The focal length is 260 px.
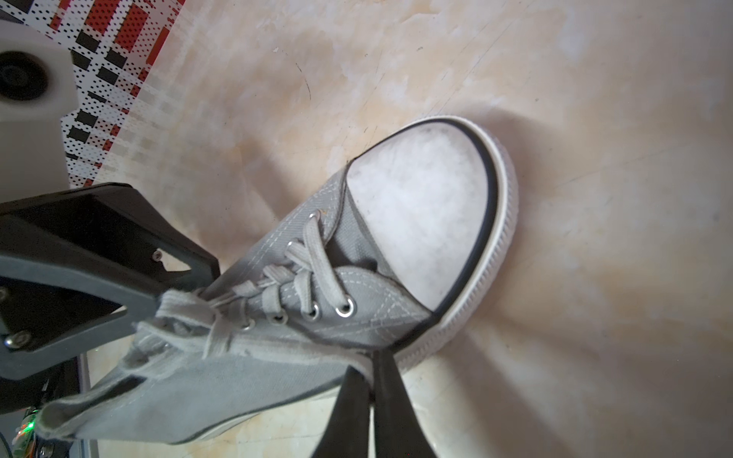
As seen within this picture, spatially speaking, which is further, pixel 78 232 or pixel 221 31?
pixel 221 31

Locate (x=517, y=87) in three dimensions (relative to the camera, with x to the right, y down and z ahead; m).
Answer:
(0.074, -0.064, 0.127)

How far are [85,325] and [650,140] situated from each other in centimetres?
25.3

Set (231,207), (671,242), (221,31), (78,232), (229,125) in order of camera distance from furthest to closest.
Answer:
(221,31), (229,125), (231,207), (78,232), (671,242)

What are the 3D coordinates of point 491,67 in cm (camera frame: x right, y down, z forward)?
(6.5, -7.8, 13.5)

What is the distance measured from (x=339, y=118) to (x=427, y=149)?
0.104m

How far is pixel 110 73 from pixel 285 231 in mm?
572

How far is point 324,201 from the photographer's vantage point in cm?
11.7

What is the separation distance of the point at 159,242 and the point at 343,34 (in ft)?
0.613

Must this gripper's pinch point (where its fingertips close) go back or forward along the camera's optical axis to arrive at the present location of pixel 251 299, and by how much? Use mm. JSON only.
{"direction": "forward", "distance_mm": 21}

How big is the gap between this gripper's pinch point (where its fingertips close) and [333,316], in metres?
0.024

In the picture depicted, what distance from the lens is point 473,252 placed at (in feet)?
0.294

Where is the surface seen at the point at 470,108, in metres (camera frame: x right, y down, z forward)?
(0.054, -0.058, 0.136)

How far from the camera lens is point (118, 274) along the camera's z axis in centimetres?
11.2

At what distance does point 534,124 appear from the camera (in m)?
0.119

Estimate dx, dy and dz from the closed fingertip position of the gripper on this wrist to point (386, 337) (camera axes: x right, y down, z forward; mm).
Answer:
(6, -10, 4)

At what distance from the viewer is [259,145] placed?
8.81 inches

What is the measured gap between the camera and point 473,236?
0.090 metres

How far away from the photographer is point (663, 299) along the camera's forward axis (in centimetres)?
8.8

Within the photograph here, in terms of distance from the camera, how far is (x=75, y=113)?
436 millimetres

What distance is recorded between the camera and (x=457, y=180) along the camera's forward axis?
9.2cm

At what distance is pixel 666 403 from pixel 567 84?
0.388ft

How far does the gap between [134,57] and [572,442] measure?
70.4cm

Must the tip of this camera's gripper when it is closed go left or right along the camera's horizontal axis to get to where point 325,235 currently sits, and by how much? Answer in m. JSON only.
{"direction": "left", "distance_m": 0.018}

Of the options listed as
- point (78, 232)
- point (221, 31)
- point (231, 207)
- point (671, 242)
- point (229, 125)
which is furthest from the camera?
point (221, 31)

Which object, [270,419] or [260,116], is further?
[260,116]
